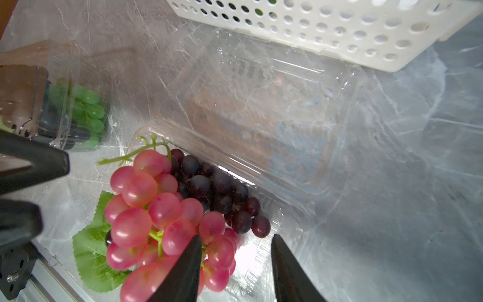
Which direction, left or right, do you sweep the green leaf at (103, 279) to get it closer to the gripper, as the camera sees it? Right.
If you covered the left half of this photo with your hand, would most of the container at (54, 96) still be visible? No.
Is the white basket at (376, 34) closer to the left or right edge of the photo? Right.
